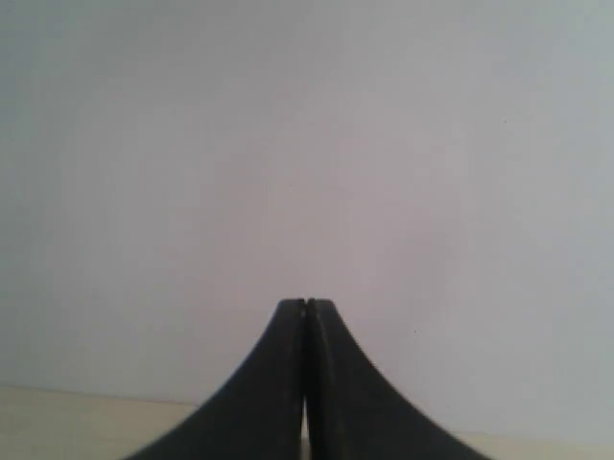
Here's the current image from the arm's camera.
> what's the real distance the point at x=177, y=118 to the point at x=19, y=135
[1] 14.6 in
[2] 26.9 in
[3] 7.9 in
3
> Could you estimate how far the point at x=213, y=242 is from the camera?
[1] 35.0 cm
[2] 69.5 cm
2
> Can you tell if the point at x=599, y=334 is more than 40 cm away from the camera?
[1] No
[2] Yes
2
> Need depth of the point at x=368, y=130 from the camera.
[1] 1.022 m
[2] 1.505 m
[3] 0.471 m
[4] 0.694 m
4
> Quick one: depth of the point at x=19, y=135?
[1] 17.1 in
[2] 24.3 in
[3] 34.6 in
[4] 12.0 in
2
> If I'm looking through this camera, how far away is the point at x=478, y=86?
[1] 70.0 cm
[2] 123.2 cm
1
